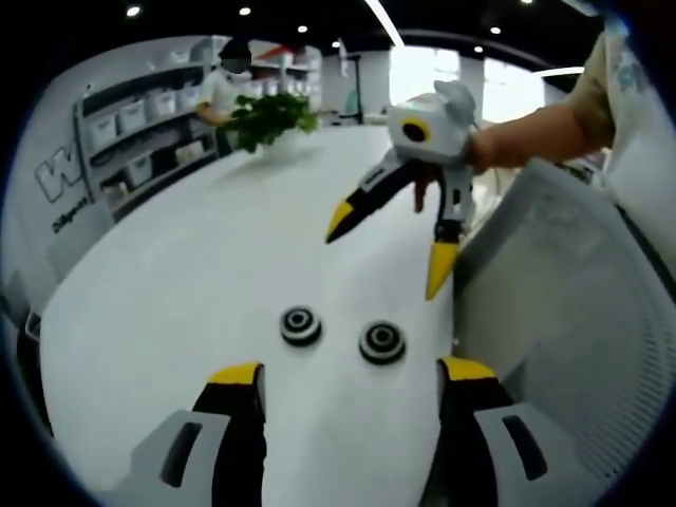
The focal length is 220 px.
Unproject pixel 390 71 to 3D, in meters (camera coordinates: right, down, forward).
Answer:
(1.021, -4.313, 3.744)

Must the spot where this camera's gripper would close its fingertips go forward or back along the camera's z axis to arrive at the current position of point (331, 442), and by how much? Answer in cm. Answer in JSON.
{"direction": "forward", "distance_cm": 2.4}

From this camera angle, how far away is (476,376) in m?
0.078

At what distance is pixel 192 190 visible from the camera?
0.665 meters

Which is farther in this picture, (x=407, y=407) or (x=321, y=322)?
(x=321, y=322)

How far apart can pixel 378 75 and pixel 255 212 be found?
547.1cm

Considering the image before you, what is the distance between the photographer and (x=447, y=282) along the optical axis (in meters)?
0.272

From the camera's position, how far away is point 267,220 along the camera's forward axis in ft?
1.395

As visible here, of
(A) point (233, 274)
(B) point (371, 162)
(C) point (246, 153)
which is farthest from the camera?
(C) point (246, 153)

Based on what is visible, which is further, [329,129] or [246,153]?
[329,129]

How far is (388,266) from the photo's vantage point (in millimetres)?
302

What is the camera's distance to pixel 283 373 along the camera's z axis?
0.191 metres

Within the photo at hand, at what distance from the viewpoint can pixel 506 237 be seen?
234 mm

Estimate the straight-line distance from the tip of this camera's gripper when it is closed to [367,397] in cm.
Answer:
8.6

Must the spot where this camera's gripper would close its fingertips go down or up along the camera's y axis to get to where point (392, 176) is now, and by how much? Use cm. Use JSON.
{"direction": "up", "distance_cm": 14.6}

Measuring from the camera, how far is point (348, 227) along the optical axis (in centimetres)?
23.7

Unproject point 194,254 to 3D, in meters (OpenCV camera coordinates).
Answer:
(-0.281, -0.010, 0.352)

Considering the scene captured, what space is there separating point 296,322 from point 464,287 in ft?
0.796

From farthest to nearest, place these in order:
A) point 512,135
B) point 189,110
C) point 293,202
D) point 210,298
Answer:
point 189,110 > point 293,202 > point 210,298 > point 512,135

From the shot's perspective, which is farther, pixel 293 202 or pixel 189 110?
pixel 189 110

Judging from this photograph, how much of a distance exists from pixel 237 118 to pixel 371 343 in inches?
33.42

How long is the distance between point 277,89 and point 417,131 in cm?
371.2

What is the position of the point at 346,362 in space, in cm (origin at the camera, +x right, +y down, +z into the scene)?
(0.1, 9.9, 20.0)

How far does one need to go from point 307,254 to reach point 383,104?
17.794 ft

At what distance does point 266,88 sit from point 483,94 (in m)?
4.497

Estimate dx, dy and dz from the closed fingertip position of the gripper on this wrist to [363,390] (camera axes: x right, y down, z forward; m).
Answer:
(0.013, 0.059, 0.062)

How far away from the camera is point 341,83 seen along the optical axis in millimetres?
4005
